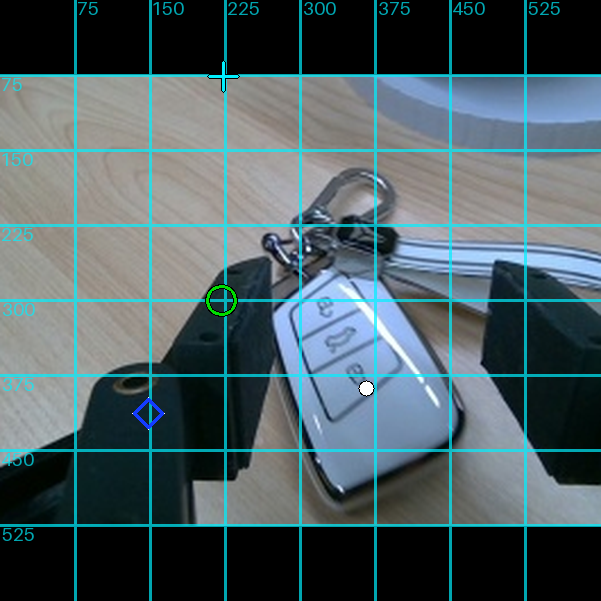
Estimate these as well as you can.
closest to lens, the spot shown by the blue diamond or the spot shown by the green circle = the spot shown by the blue diamond
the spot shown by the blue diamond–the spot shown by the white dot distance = 6.7 cm
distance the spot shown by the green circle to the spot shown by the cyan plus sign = 17.2 cm
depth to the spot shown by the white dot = 12.1 cm
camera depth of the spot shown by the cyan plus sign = 22.3 cm
